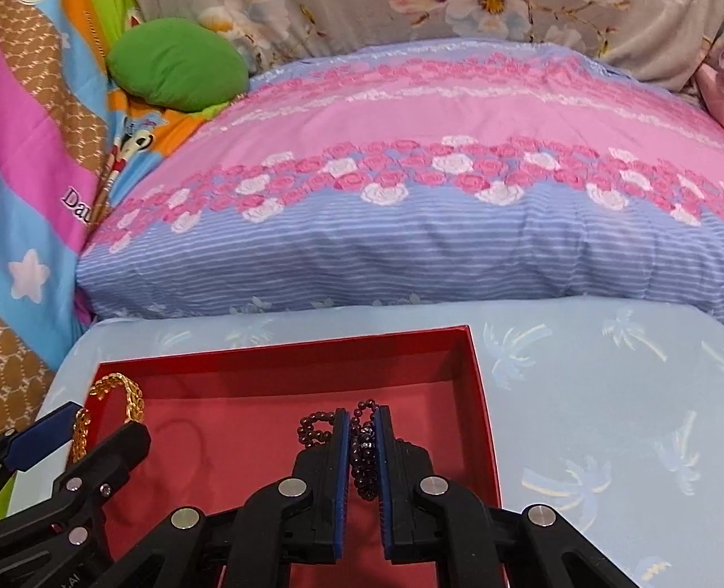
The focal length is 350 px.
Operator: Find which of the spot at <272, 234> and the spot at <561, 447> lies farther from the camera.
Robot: The spot at <272, 234>
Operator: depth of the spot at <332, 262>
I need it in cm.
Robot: 26.5 cm
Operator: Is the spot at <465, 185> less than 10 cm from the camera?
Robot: No
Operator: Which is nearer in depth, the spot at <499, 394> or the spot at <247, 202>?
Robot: The spot at <499, 394>
